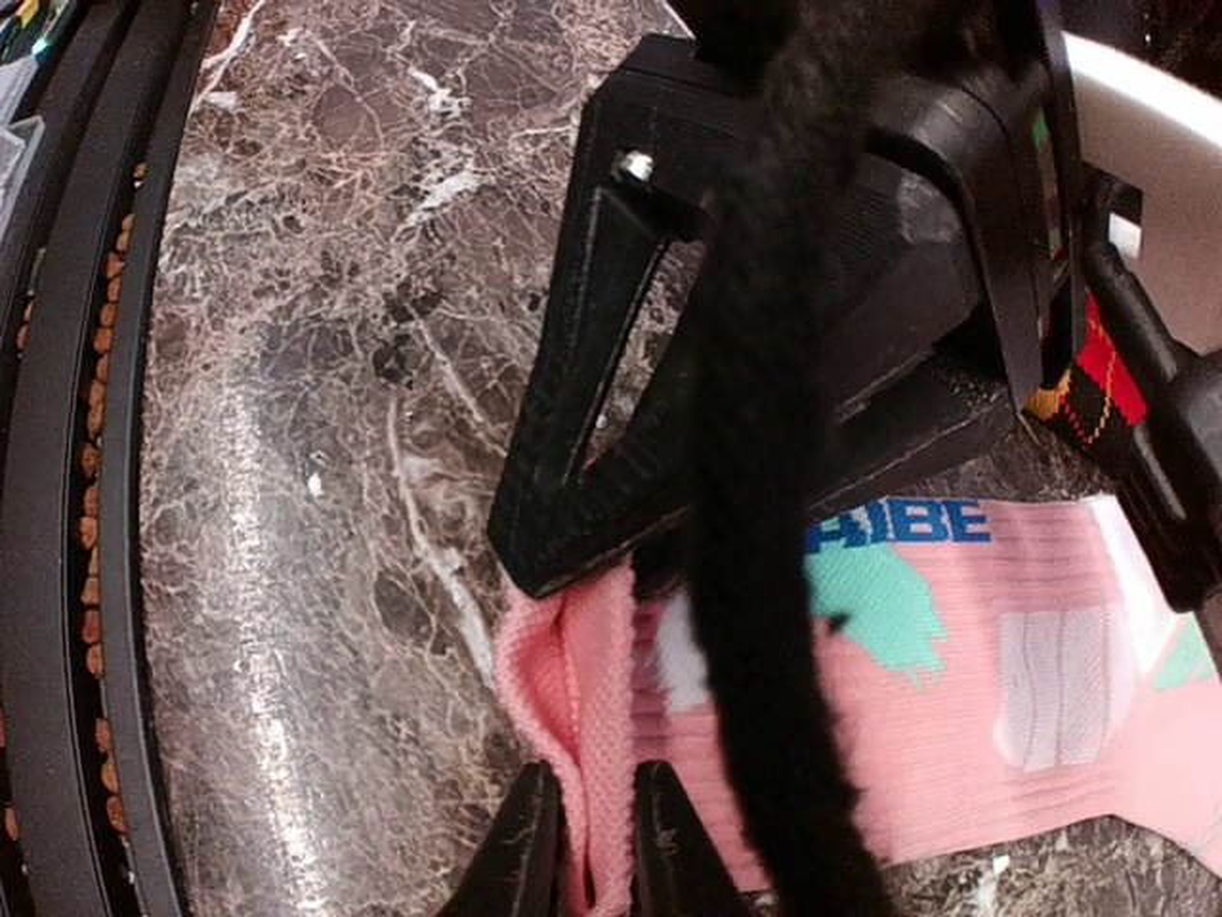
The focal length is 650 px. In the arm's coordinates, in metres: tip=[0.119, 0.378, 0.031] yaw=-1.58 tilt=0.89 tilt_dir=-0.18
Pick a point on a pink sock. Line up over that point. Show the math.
Pink sock: pixel (1020, 688)
Going straight down, the gripper lands at: (570, 782)
Error right in the image ~ 0.105 m
Error up in the image ~ 0.011 m
Image right, in the arm's axes = (cos(yaw), sin(yaw)) = (cos(-1.58), sin(-1.58)) = (-0.009, -1.000)
Image up, in the arm's axes = (-sin(yaw), cos(yaw)) = (1.000, -0.009)
Move = error right * image right + error up * image up = 0.105 * (-0.009, -1.000) + 0.011 * (1.000, -0.009) = (0.010, -0.105) m
Target = tip + move = (0.119, 0.378) + (0.010, -0.105) = (0.129, 0.273) m
Length of the move = sqrt(0.010**2 + (-0.105)**2) = 0.105 m
Lined up already (within 0.02 m)? 0.105 >= 0.02, so no
